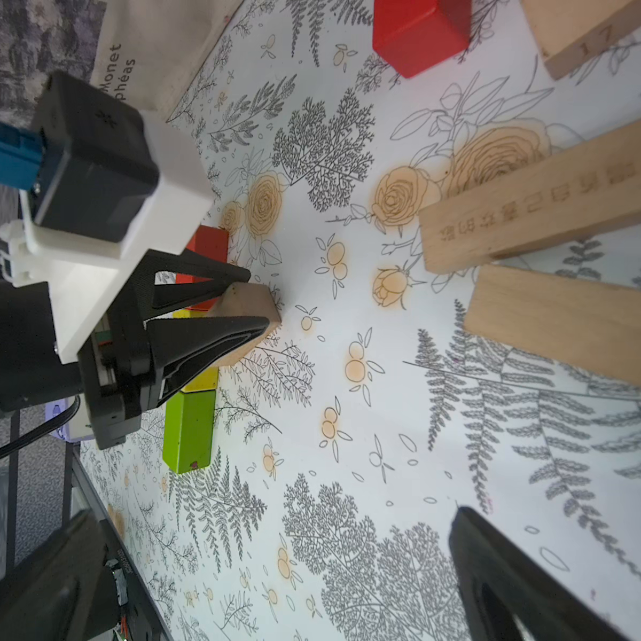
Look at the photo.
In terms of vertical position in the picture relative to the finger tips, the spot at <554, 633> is further down.
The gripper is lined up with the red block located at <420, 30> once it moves 5.7 centimetres to the right and 12.1 centimetres up.
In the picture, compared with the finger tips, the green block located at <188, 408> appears higher.
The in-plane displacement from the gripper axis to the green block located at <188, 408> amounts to 6.6 centimetres to the left and 9.4 centimetres down.
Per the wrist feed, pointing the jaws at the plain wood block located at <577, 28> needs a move up.
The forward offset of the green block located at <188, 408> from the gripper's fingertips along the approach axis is 16.1 centimetres.
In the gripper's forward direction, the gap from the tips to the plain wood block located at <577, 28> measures 7.5 centimetres.
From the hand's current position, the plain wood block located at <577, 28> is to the right.
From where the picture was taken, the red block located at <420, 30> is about 14.1 centimetres away.
